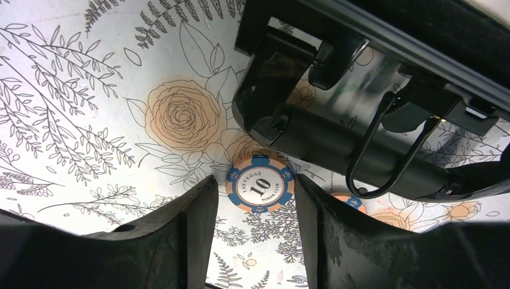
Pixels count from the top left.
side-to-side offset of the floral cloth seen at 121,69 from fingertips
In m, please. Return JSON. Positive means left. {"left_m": 0.062}
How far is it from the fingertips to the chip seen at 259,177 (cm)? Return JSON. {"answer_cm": 0.4}
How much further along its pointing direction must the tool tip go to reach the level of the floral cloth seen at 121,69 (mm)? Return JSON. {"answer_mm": 22}
